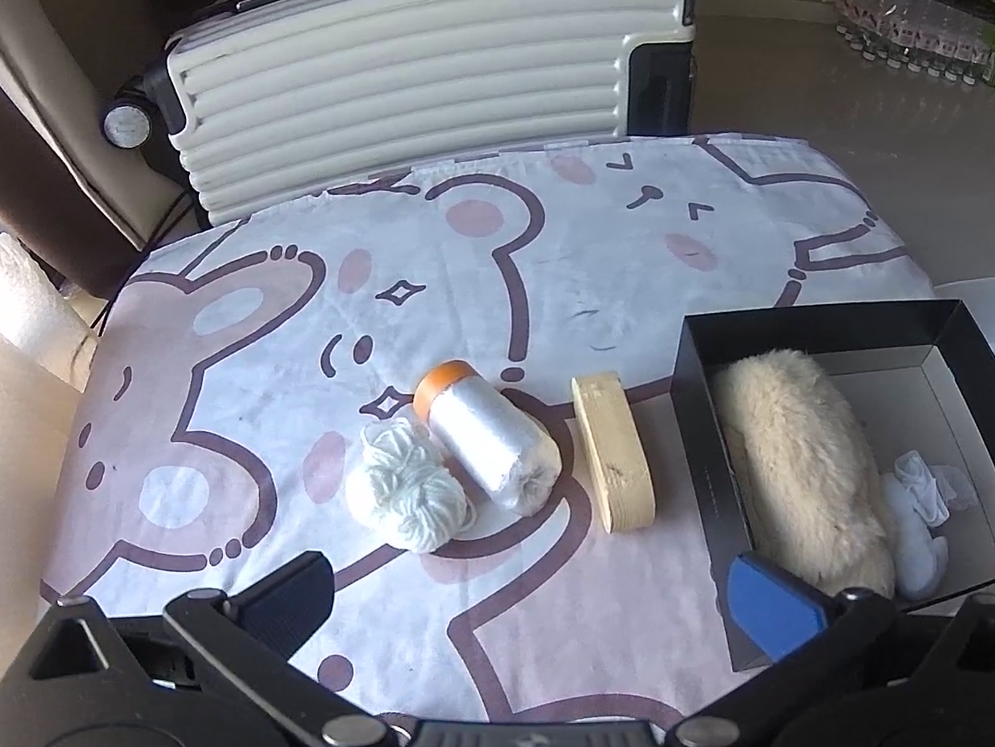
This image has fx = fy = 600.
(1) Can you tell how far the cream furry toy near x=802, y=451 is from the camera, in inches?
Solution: 9.8 in
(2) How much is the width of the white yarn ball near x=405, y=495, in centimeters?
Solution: 5.6 cm
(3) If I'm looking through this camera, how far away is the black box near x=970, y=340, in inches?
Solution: 11.7 in
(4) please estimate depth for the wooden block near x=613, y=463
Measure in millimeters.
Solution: 291 mm
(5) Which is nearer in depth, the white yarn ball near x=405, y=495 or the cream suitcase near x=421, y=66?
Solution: the white yarn ball
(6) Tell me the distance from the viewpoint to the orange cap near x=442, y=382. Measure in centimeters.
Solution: 33.2 cm
